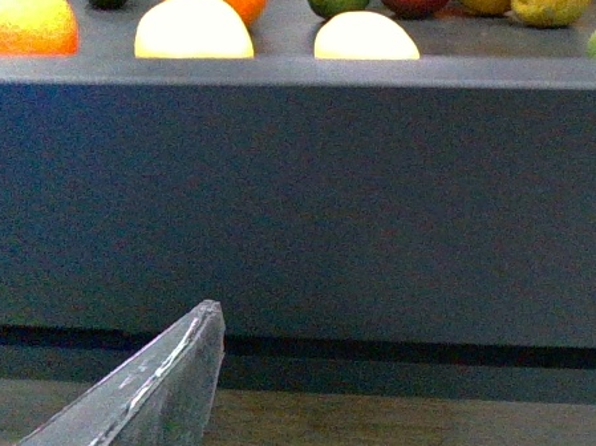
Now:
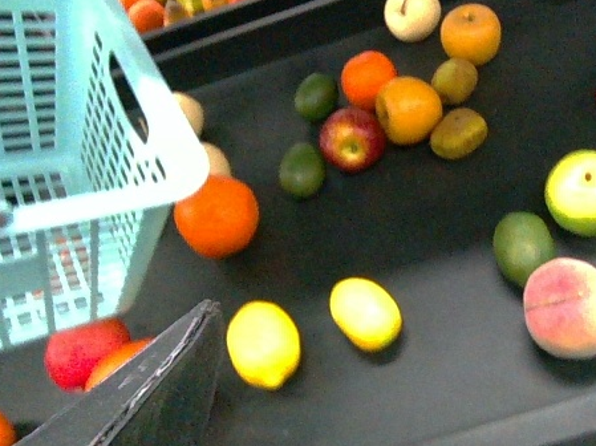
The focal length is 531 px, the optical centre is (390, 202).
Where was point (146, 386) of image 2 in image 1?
on the gripper
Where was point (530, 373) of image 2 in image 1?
out of view
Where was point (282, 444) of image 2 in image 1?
out of view
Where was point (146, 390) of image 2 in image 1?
on the gripper
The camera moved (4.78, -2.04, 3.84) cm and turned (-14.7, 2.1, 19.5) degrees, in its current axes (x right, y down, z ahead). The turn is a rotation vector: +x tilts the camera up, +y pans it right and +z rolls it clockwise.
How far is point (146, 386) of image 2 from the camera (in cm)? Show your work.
Match in image 1: it moves with the camera, so can't triangulate
Estimated depth ~ 7.4 cm
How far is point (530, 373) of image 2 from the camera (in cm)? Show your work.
Match in image 1: out of view, so can't triangulate
Estimated depth ~ 45.8 cm
